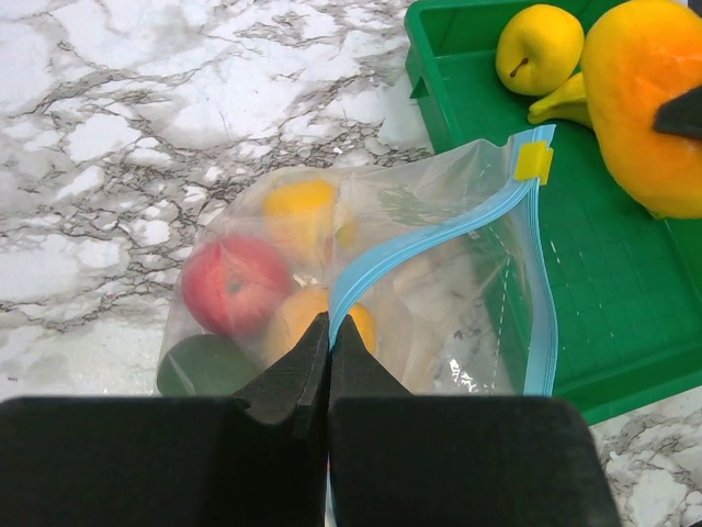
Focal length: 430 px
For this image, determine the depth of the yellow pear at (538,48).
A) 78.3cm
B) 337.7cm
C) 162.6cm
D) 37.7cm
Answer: D
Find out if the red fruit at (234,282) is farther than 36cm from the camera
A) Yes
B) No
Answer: B
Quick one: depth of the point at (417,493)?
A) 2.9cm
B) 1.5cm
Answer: A
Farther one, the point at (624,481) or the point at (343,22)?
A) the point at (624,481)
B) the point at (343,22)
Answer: B
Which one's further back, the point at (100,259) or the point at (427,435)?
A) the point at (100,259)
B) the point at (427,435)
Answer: A
